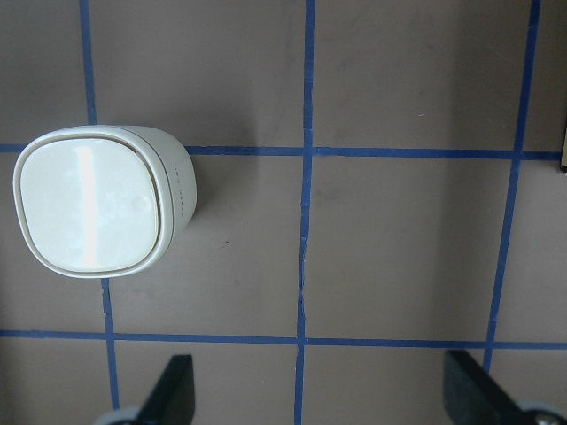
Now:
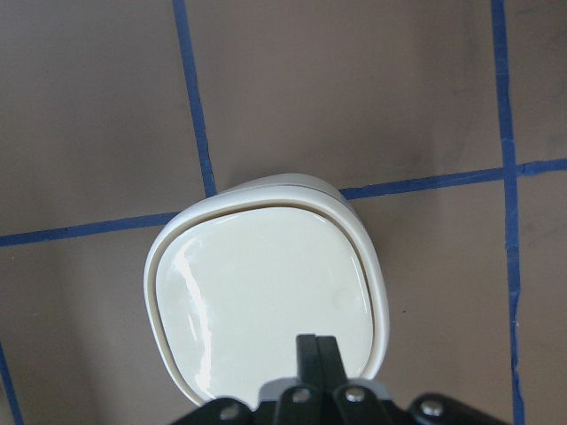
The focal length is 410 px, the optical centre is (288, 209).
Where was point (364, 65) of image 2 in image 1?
[214, 58]
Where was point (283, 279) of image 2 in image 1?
[102, 186]
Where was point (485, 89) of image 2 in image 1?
[296, 90]
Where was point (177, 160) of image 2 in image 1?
[70, 105]
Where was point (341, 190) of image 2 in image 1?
[188, 147]
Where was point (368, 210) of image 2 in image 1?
[208, 164]
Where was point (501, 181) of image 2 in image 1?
[301, 157]
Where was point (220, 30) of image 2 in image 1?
[111, 13]
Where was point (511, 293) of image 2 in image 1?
[302, 238]
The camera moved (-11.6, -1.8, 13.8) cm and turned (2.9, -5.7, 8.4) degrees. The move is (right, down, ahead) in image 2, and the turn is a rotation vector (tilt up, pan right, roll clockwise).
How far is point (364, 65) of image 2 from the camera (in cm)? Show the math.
In image 1: (214, 58)
Lens distortion: small
With the camera's turn undone = (214, 58) rotated by (-2.9, 5.7, -8.4) degrees = (237, 92)
Disparity in x = 237 − 364 = -127 px
Pixels from centre = 237 − 288 = -51 px
Depth = (focal length × move right − pixels from centre × move ahead) ÷ disparity = (410 × (-11.6) − (-51) × 13.8) ÷ (-127) = (-4756 − (-703.8)) ÷ (-127) = -4052.2 ÷ (-127) = 31.9 cm
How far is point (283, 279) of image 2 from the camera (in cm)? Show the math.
In image 1: (102, 186)
Lens distortion: small
With the camera's turn undone = (102, 186) rotated by (-2.9, 5.7, -8.4) degrees = (149, 231)
Disparity in x = 149 − 283 = -134 px
Pixels from centre = 149 − 288 = -139 px
Depth = (focal length × move right − pixels from centre × move ahead) ÷ disparity = (410 × (-11.6) − (-139) × 13.8) ÷ (-134) = (-4756 − (-1918.2)) ÷ (-134) = -2837.8 ÷ (-134) = 21.2 cm
